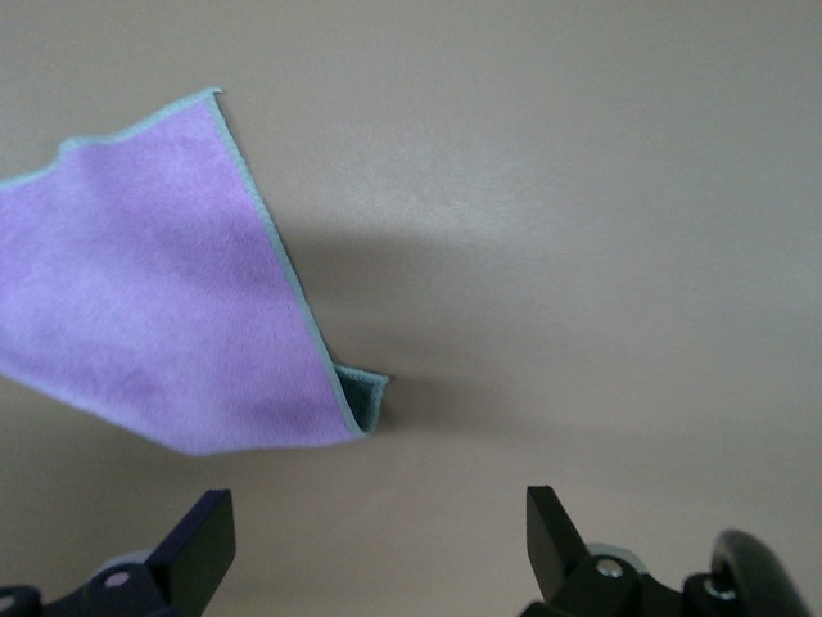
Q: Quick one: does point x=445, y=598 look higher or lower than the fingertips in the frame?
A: lower
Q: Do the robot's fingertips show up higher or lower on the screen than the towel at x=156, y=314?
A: lower
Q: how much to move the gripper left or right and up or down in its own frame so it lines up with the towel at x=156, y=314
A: left 12.3 centimetres, up 4.6 centimetres
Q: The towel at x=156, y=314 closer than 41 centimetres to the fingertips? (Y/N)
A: Y
